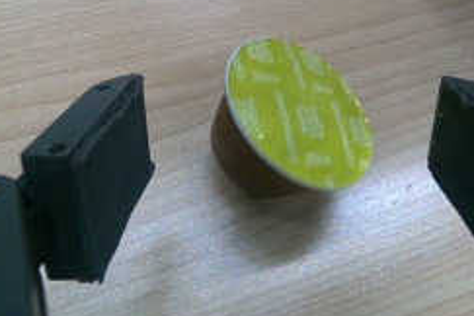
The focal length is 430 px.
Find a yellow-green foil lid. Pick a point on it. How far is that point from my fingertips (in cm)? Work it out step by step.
Where the fingertips would meet: at (301, 117), depth ≈ 11.2 cm
Yellow-green foil lid: at (295, 110), depth ≈ 12.5 cm
Ahead = object depth - fingertip depth = 12.5 - 11.2 = 1.3 cm
Right of the fingertips ≈ 0.0 cm
Down from the fingertips ≈ -0.2 cm
Straight-line distance = √(ahead² + right² + down²) = √(1.3² + 0.0² + (-0.2)²) = 1.3 cm
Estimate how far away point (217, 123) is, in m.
0.14
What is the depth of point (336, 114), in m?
0.13
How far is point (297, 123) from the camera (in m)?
0.12
